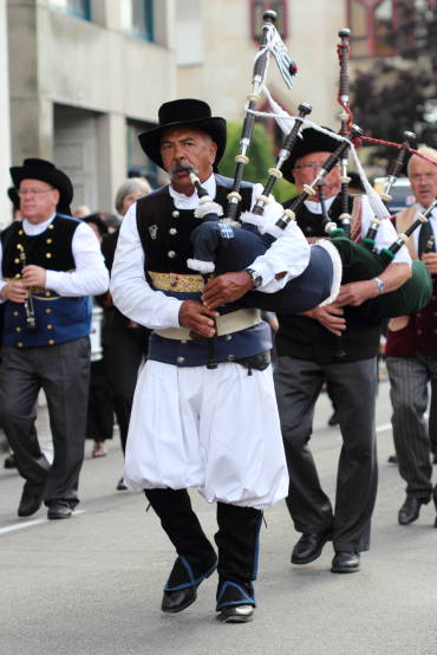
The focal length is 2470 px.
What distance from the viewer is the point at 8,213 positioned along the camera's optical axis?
1216 inches

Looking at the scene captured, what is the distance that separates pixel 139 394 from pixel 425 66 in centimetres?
5472

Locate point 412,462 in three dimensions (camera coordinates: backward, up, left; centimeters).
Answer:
(-1423, -78, -112)

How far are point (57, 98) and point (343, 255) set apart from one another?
73.1 feet

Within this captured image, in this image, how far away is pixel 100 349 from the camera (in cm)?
2108

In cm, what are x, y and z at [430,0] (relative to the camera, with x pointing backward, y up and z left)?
(-6097, 805, -523)

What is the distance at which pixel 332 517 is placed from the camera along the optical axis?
12146 mm

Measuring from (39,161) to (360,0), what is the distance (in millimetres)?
54756

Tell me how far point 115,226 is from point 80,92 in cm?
1402

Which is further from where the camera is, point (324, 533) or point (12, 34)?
point (12, 34)

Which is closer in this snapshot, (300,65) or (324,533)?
(324,533)

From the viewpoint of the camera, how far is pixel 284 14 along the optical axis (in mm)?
68822

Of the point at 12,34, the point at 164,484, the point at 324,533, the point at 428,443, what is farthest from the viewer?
the point at 12,34

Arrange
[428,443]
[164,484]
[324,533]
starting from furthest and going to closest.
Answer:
[428,443] > [324,533] > [164,484]

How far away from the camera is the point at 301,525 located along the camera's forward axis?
12.1 m

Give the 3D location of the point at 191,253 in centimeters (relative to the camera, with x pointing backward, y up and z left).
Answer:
(-1018, 30, 11)

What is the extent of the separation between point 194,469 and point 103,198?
27.4 metres

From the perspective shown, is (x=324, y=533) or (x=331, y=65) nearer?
(x=324, y=533)

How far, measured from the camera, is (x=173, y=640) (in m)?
9.71

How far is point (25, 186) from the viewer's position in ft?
48.4

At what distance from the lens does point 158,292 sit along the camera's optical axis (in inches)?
403

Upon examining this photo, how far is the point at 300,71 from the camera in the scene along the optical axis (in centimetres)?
6832

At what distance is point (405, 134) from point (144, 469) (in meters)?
2.60
